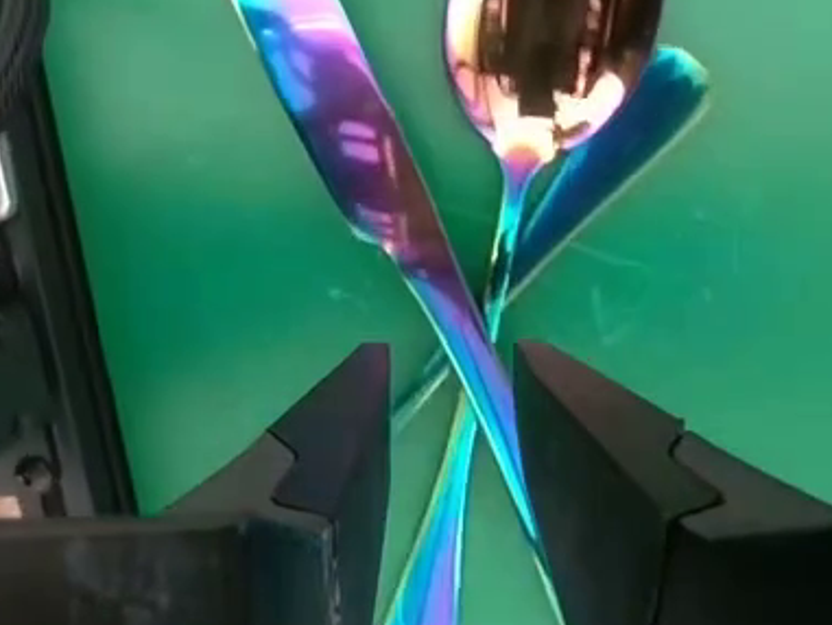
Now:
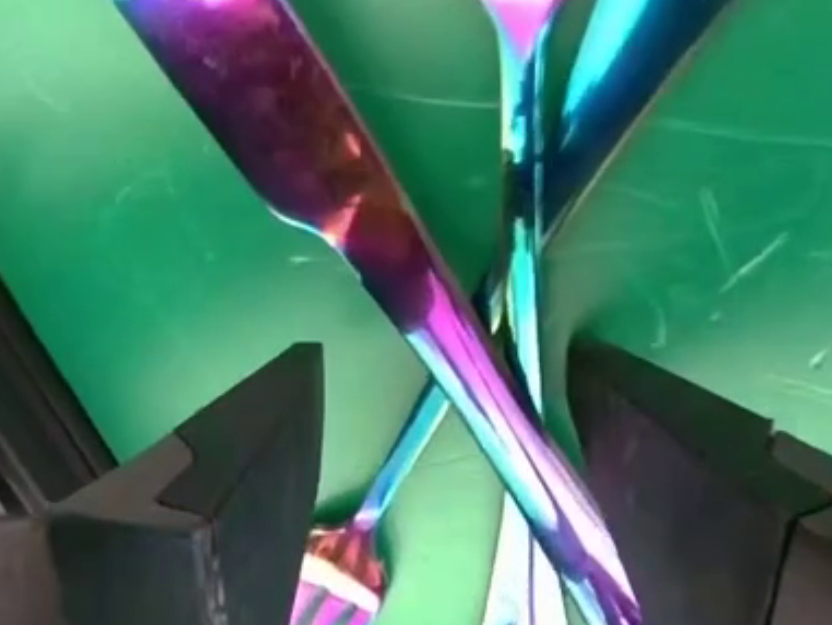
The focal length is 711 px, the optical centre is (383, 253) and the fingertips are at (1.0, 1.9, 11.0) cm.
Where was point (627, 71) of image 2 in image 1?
[563, 212]
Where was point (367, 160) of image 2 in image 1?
[426, 208]
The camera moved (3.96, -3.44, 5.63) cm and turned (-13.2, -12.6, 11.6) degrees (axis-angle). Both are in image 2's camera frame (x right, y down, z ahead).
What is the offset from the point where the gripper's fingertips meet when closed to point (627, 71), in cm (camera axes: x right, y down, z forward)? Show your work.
Same point in image 1: (563, 212)
Lens distortion: small
Without the rotation = (563, 212) rotated by (13.2, 12.6, -11.6) degrees = (724, -27)
Disparity in y = -27 - 71 = -98 px
Pixels from centre = -27 - 253 = -280 px
Depth = (focal length * move down - pixels from centre * move ahead) / disparity = (711 * (-3.44) - (-280) * 5.63) / (-98) = (-2445.84 - (-1576.4)) / (-98) = -869.44 / (-98) = 8.9 cm
Right of the camera = (x - centre x) * depth / focal length = (627 - 383) * 8.9 / 711 = 3.1 cm
Down from the camera = (y - centre y) * depth / focal length = (71 - 253) * 8.9 / 711 = -2.3 cm
From the fingertips = (right, down, depth) - fingertips = (3.1, -2.3, 8.9) - (1.0, 1.9, 11.0) = (2.1, -4.2, -2.1) cm
If I closed now, would that point be between the fingertips? no
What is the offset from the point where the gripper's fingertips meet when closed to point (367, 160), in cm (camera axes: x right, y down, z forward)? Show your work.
Same point in image 1: (426, 208)
Lens distortion: small
Without the rotation = (426, 208) rotated by (13.2, 12.6, -11.6) degrees = (564, 8)
Disparity in x = 564 - 367 = 197 px
Pixels from centre = 564 - 383 = 181 px
Depth = (focal length * move right - pixels from centre * move ahead) / disparity = (711 * 3.96 - 181 * 5.63) / 197 = (2815.56 - 1019.03) / 197 = 1796.53 / 197 = 9.1 cm
Right of the camera = (x - centre x) * depth / focal length = (367 - 383) * 9.1 / 711 = -0.2 cm
Down from the camera = (y - centre y) * depth / focal length = (160 - 253) * 9.1 / 711 = -1.2 cm
From the fingertips = (right, down, depth) - fingertips = (-0.2, -1.2, 9.1) - (1.0, 1.9, 11.0) = (-1.2, -3.1, -1.9) cm
If I closed now, would that point be between the fingertips? no
